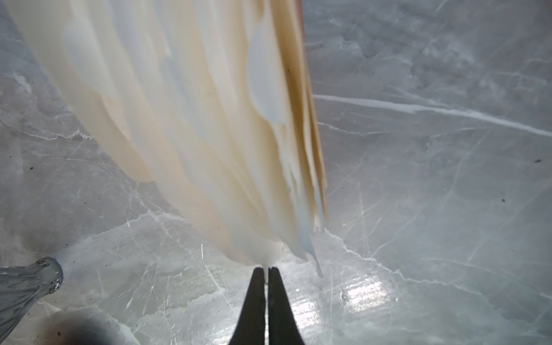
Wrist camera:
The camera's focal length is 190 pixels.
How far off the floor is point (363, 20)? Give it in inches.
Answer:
0.0 inches
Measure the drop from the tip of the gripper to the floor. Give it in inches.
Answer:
2.3 inches
